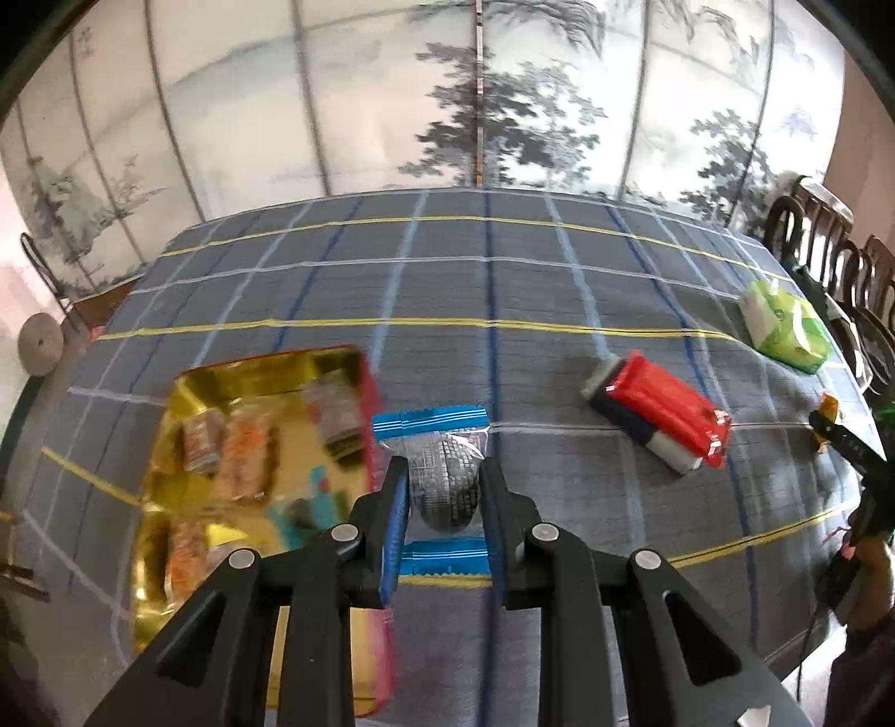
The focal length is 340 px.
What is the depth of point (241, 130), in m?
0.711
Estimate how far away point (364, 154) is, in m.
0.855
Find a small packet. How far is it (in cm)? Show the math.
Pixel: (442, 443)
Endpoints: (428, 409), (444, 533)
Size in pixels = sqrt((444 - 428)^2 + (533 - 409)^2) = 125 px
Actual size ≈ 4.7 cm
Distance = focal length * actual size / size in pixels = 340 * 4.7 / 125 = 12.8 cm
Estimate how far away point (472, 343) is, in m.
0.301
